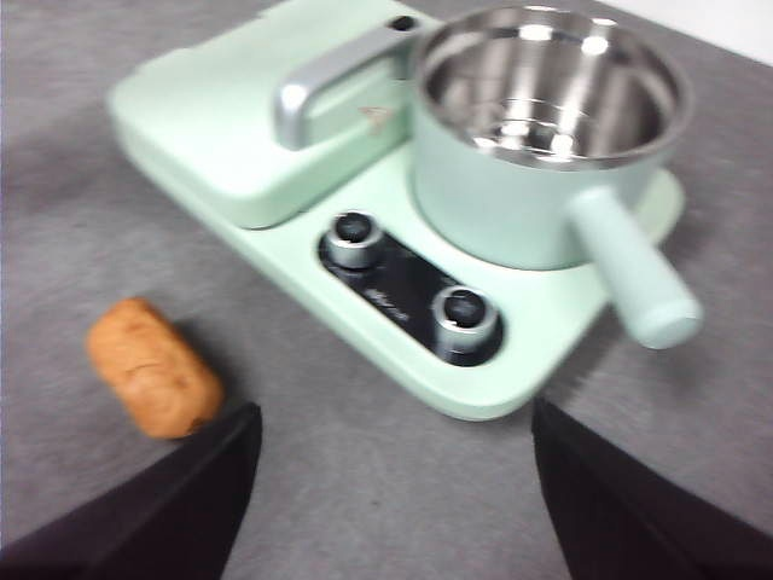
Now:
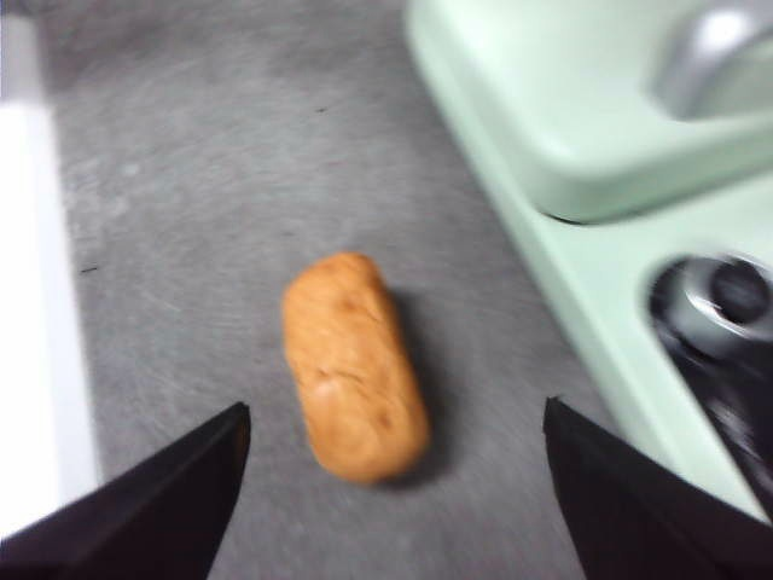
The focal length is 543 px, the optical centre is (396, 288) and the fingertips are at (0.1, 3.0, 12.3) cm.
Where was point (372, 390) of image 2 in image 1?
[165, 368]
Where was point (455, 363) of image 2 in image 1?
[234, 348]
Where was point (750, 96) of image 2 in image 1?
[328, 128]
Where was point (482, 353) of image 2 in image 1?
[251, 336]
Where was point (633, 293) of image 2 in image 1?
[310, 254]
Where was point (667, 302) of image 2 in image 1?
[327, 250]
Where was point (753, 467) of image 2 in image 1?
[392, 312]
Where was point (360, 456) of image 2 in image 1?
[173, 411]
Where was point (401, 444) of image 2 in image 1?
[198, 392]
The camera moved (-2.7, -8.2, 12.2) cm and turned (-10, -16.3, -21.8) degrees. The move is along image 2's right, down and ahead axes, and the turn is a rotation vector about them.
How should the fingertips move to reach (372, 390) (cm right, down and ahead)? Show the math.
Same point in image 1: (165, 368)
Lens distortion: small
Corrected for the turn = (165, 368) rotated by (10, 16.3, 21.8) degrees = (334, 215)
Disparity in y = 215 - 390 = -175 px
Pixels from centre = 215 - 288 = -73 px
Depth = (focal length × move down - pixels from centre × move ahead) / disparity = (543 × (-8.2) - (-73) × 12.2) / (-175) = (-4452.6 - (-890.6)) / (-175) = -3562 / (-175) = 20.4 cm
Right of the camera = (x - centre x) × depth / focal length = (372 - 396) × 20.4 / 543 = -0.9 cm
Down from the camera = (y - centre y) × depth / focal length = (390 - 288) × 20.4 / 543 = 3.8 cm
Offset = (right, down, depth) - fingertips = (-0.9, 3.8, 20.4) - (0.1, 3.0, 12.3) = (-1.0, 0.8, 8.1) cm
Between the fingers? no
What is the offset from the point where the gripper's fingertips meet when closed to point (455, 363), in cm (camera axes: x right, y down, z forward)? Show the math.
Same point in image 1: (234, 348)
Lens distortion: small
Corrected for the turn = (234, 348) rotated by (10, 16.3, 21.8) degrees = (397, 221)
Disparity in y = 221 - 363 = -142 px
Pixels from centre = 221 - 288 = -67 px
Depth = (focal length × move down - pixels from centre × move ahead) / disparity = (543 × (-8.2) - (-67) × 12.2) / (-142) = (-4452.6 - (-817.4)) / (-142) = -3635.2 / (-142) = 25.6 cm
Right of the camera = (x - centre x) × depth / focal length = (455 - 396) × 25.6 / 543 = 2.8 cm
Down from the camera = (y - centre y) × depth / focal length = (363 - 288) × 25.6 / 543 = 3.5 cm
Offset = (right, down, depth) - fingertips = (2.8, 3.5, 25.6) - (0.1, 3.0, 12.3) = (2.7, 0.5, 13.3) cm
Between the fingers? no
